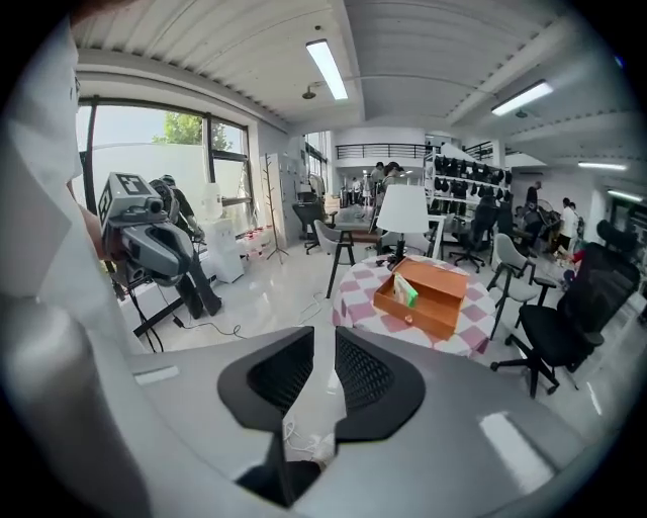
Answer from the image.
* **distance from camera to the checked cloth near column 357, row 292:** 0.53 m
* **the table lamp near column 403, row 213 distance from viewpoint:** 0.51 m
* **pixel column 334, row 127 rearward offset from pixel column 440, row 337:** 2.63 m
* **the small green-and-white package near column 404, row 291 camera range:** 0.41 m
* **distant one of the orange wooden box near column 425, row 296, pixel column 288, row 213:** pixel column 288, row 213
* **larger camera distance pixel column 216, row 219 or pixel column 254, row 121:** pixel column 254, row 121
